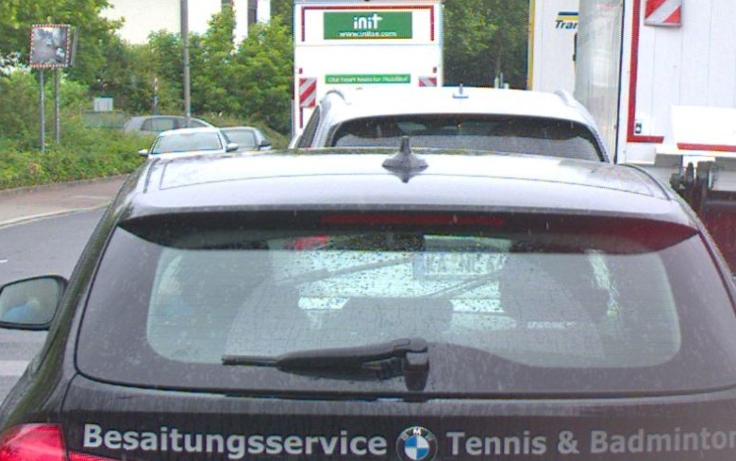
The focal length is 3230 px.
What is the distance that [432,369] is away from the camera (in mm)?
6379

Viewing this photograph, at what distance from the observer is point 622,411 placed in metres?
5.76

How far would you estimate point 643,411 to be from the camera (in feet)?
18.6

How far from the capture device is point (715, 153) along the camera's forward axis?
73.0ft

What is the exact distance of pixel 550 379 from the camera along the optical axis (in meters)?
6.39

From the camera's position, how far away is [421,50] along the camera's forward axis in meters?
47.0

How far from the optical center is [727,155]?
2200cm

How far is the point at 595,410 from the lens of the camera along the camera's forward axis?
18.7 ft
